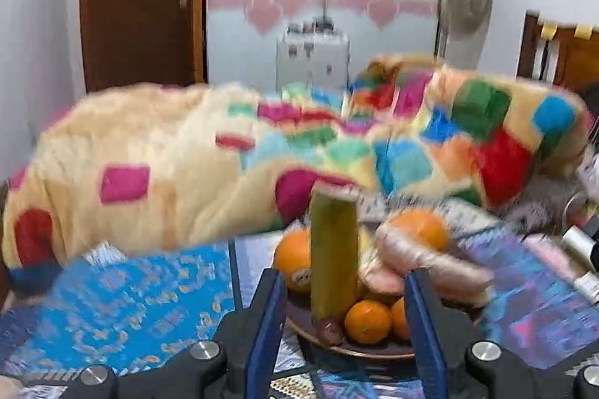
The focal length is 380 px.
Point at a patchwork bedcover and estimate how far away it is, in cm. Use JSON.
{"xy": [129, 310], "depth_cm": 29.7}
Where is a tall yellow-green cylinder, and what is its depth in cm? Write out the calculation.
Position in the image: (332, 253)
Opposite edges: (311, 252), (358, 252)
Size in the image = 358 - 311 = 47 px
Real size: about 3.4 cm
Depth = focal length * real size / size in the image = 380 * 3.4 / 47 = 27.5 cm
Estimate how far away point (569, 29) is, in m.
1.359
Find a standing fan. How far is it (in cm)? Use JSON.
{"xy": [464, 1], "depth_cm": 172.4}
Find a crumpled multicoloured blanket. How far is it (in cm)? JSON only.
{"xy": [283, 150], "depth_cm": 65.4}
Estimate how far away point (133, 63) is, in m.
2.312
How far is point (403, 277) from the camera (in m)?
0.286
